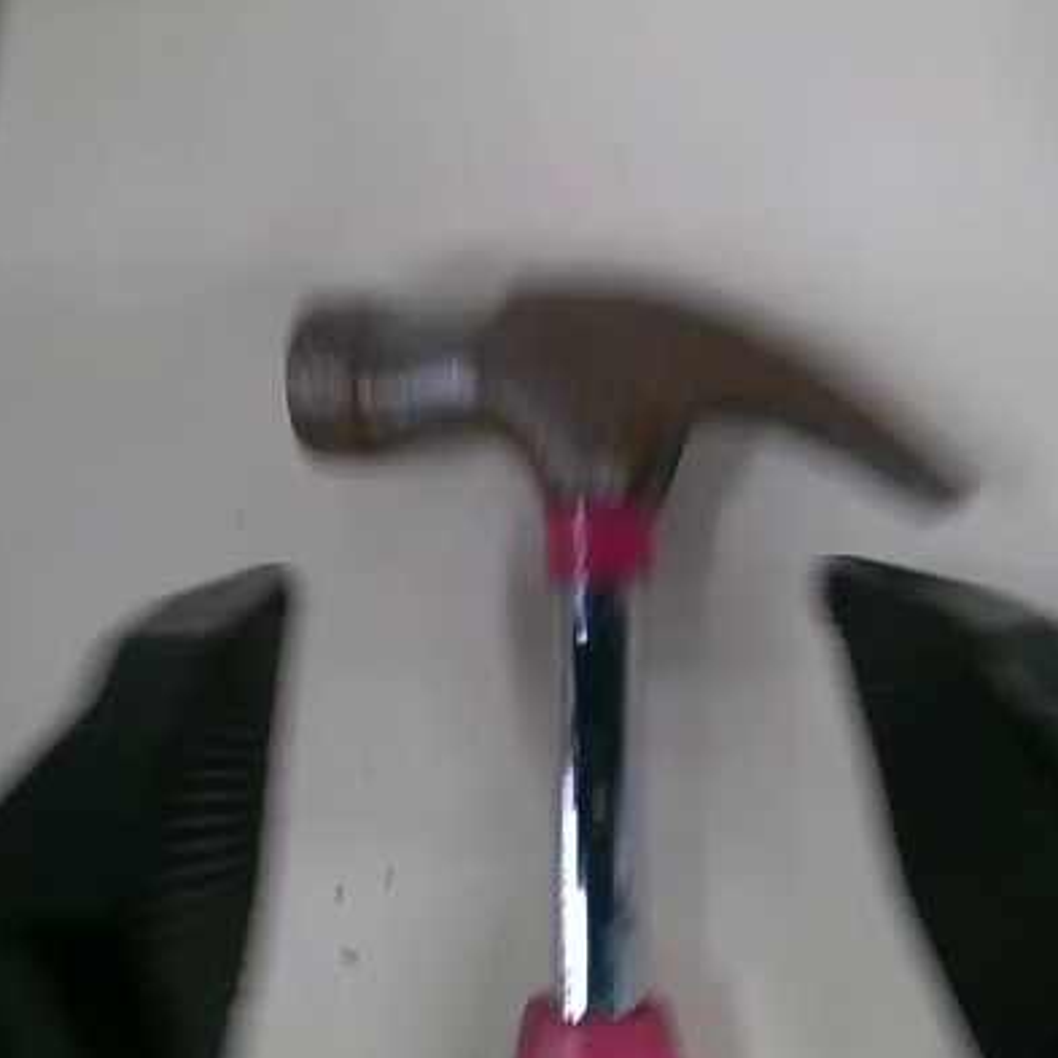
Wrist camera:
how long the thin metal rod at [598, 911] in real life
Use centimetres. Digits only.
Answer:
4.4
What's the camera depth reading for the thin metal rod at [598, 911]? Use centimetres. Digits only.
Answer:
10.9
